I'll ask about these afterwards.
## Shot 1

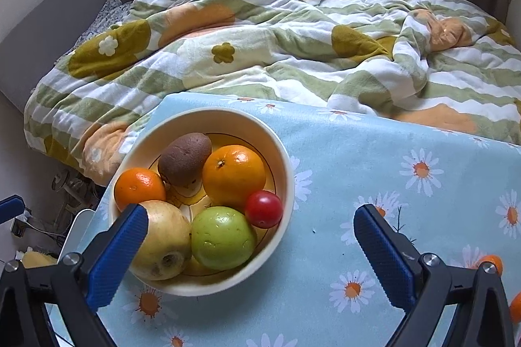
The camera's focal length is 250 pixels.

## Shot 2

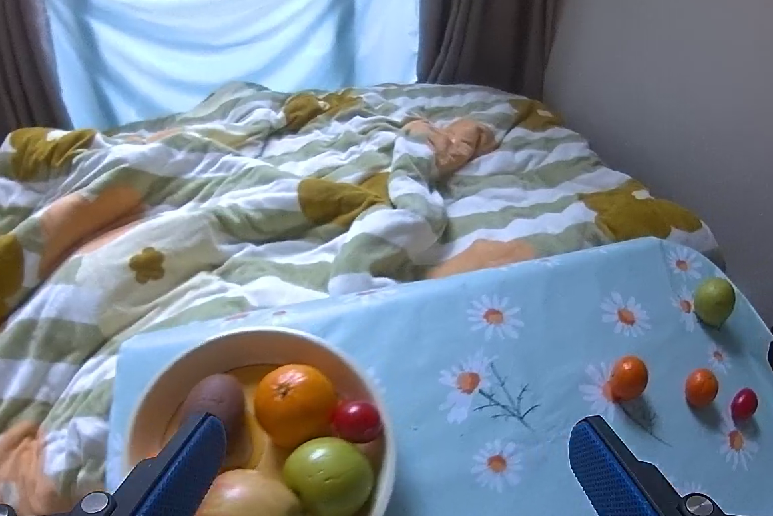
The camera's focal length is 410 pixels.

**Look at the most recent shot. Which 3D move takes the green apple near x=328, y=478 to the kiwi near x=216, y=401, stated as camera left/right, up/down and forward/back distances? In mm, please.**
left: 87, up: 31, forward: 43

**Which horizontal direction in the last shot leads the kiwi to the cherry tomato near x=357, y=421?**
right

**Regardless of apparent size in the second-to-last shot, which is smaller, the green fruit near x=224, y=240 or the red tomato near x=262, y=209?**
red tomato

